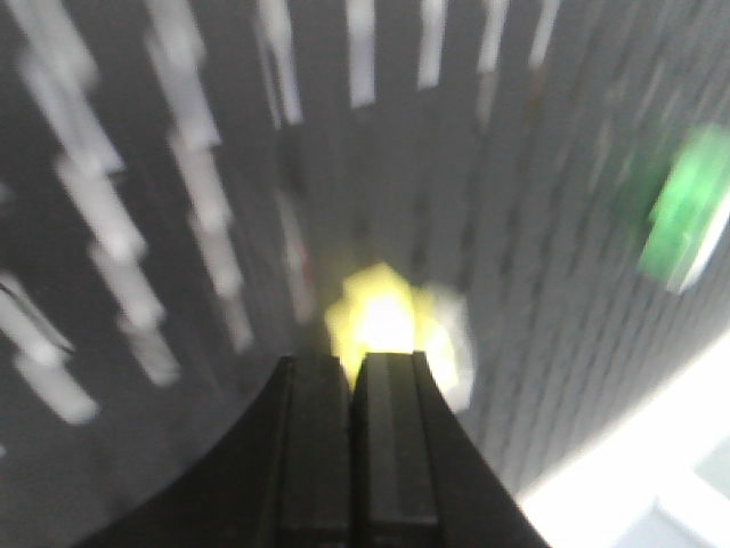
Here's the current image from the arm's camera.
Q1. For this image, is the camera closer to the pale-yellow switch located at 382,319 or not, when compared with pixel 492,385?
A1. yes

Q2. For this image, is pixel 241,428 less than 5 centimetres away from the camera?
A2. no

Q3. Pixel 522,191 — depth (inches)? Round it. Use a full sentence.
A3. The distance between the lens and pixel 522,191 is 6 inches.

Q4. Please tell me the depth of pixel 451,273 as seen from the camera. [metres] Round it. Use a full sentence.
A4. The depth of pixel 451,273 is 0.16 metres.

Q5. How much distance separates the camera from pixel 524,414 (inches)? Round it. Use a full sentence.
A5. From the lens, pixel 524,414 is about 9 inches away.

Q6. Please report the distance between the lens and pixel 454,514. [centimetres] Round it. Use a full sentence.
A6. The camera sees pixel 454,514 at a depth of 7 centimetres.

